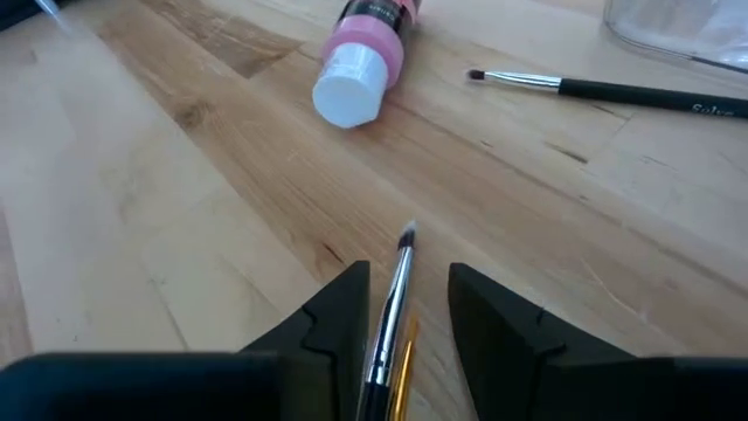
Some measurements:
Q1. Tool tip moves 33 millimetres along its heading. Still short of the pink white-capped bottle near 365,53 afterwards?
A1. yes

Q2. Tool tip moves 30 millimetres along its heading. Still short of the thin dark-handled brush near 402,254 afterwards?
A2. no

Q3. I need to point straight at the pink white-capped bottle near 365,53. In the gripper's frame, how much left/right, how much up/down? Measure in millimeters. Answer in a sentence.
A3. It's 14 millimetres to the left and 62 millimetres up in the gripper's frame.

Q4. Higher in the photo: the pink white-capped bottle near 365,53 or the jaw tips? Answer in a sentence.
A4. In the photo, the pink white-capped bottle near 365,53 appears higher than the jaw tips.

